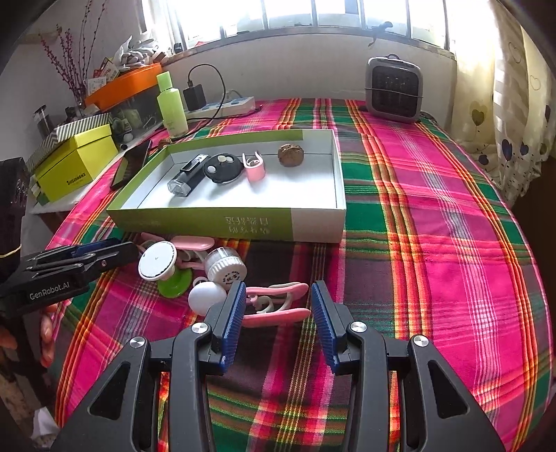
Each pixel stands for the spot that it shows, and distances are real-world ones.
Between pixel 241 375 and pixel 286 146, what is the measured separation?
224mm

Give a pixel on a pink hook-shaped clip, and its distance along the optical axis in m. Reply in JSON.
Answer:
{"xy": [283, 316], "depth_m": 0.112}

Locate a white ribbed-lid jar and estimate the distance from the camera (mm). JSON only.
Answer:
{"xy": [226, 268], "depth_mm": 133}

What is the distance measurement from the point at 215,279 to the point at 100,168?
51.6cm

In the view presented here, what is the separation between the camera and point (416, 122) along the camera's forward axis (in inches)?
13.45

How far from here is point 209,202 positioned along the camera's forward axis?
21.7 centimetres

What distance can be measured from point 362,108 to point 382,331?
18.24 inches

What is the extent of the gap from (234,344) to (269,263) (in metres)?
0.082

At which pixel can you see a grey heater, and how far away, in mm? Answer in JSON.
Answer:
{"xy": [394, 89], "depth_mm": 290}

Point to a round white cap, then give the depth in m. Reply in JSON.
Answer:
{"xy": [157, 261], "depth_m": 0.134}

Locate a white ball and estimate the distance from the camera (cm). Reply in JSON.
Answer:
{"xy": [207, 298], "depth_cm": 12.4}

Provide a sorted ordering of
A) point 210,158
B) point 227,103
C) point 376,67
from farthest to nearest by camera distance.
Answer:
point 227,103
point 376,67
point 210,158

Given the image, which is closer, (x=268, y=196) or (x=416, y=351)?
(x=416, y=351)

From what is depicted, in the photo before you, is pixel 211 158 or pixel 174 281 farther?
pixel 211 158

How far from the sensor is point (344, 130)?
0.992 ft

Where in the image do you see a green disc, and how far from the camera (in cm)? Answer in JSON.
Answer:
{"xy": [176, 280], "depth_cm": 15.1}

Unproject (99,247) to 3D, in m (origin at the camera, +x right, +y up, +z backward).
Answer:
(-0.177, -0.014, -0.160)

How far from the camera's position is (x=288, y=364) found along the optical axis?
0.359 ft

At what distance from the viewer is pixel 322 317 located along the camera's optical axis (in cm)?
9.0

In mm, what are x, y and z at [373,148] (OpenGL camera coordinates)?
(134, 117, -257)

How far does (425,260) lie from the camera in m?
0.139

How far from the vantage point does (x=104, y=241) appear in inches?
6.58

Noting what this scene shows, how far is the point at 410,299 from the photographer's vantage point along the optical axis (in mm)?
122
